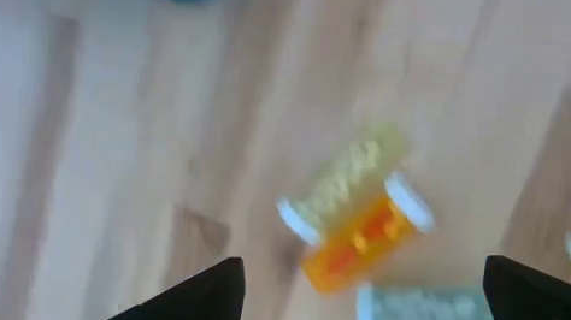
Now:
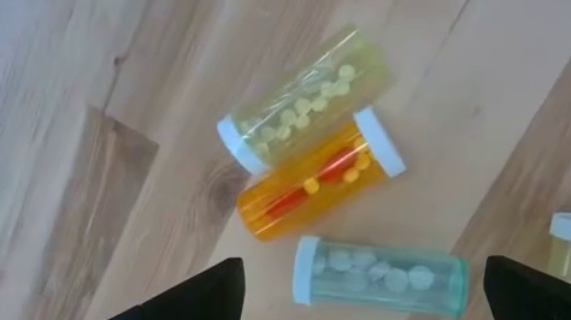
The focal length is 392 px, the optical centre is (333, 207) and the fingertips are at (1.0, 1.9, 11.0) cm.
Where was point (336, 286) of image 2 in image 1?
out of view
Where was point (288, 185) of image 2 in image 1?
[340, 245]
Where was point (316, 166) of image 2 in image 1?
[360, 227]
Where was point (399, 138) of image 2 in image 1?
[424, 190]
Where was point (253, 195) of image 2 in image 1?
[313, 257]
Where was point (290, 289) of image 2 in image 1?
out of view
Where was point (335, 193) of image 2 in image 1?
[379, 246]
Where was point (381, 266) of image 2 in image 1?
[429, 302]
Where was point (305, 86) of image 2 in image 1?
[342, 165]
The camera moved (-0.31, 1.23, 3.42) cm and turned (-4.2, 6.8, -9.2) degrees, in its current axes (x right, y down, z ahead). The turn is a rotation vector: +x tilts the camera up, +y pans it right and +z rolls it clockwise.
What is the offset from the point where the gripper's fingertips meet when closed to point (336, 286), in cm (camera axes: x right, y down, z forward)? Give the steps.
In image 1: out of view, so can't triangulate
Depth ≈ 14.7 cm
Right of the camera = (x - centre x) × depth / focal length = (336 - 333) × 14.7 / 392 = 0.1 cm
Down from the camera = (y - centre y) × depth / focal length = (286 - 207) × 14.7 / 392 = 3.0 cm
From the fingertips = (right, down, depth) - fingertips = (0.1, 3.0, 14.7) - (1.0, 1.9, 11.0) = (-0.9, 1.1, 3.7) cm
Between the fingers? no
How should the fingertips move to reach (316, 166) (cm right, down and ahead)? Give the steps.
In image 1: (360, 227)
Lens distortion: small
With the camera's turn undone = (360, 227) rotated by (4.2, -6.8, 9.2) degrees = (312, 199)
Disparity in y = 199 - 166 = 33 px
Pixels from centre = 199 - 207 = -8 px
Depth = (focal length × move down - pixels from centre × move ahead) / disparity = (392 × 1.23 - (-8) × 3.42) / 33 = (482.16 - (-27.36)) / 33 = 509.52 / 33 = 15.4 cm
Right of the camera = (x - centre x) × depth / focal length = (316 - 333) × 15.4 / 392 = -0.7 cm
Down from the camera = (y - centre y) × depth / focal length = (166 - 207) × 15.4 / 392 = -1.6 cm
From the fingertips = (right, down, depth) - fingertips = (-0.7, -1.6, 15.4) - (1.0, 1.9, 11.0) = (-1.7, -3.5, 4.4) cm
Between the fingers? no
